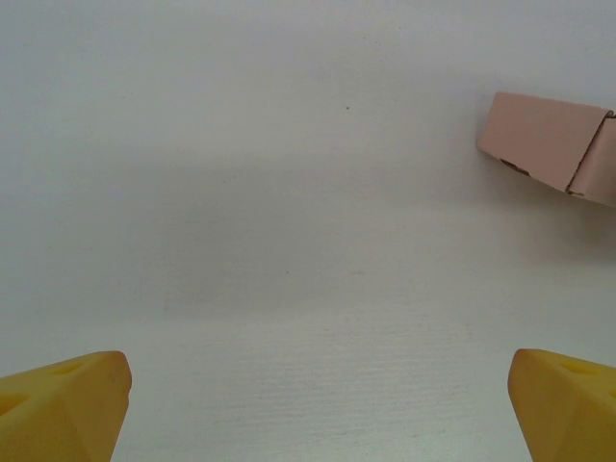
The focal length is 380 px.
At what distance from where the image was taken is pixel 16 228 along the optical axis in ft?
0.660

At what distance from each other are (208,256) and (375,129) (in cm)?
14.5

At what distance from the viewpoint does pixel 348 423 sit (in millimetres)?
209

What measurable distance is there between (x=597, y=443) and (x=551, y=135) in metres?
0.195

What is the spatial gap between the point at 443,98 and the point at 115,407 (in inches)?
11.24

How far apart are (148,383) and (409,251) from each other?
6.71 inches

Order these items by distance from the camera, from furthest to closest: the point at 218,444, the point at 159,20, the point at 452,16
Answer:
1. the point at 452,16
2. the point at 159,20
3. the point at 218,444

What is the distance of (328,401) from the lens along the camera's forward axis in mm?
210

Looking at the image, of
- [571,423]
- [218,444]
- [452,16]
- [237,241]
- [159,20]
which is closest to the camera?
[571,423]

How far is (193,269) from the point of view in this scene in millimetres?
215

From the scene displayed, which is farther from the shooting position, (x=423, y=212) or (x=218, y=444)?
(x=423, y=212)

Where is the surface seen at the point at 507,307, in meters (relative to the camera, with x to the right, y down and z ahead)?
(0.135, 0.051, 0.249)

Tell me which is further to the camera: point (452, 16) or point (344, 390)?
point (452, 16)

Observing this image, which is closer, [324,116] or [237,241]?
[237,241]

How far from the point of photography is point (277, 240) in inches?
9.02

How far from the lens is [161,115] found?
0.236 meters

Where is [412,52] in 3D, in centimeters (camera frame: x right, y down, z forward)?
(8.4, -13.9, 29.3)

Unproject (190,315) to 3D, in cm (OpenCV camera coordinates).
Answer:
(-6.3, 4.6, 20.7)

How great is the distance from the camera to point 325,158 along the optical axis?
25.1 cm

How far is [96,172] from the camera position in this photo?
0.218 meters

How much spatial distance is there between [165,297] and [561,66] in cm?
36.8

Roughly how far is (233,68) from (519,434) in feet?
0.968

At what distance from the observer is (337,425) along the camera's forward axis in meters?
0.207
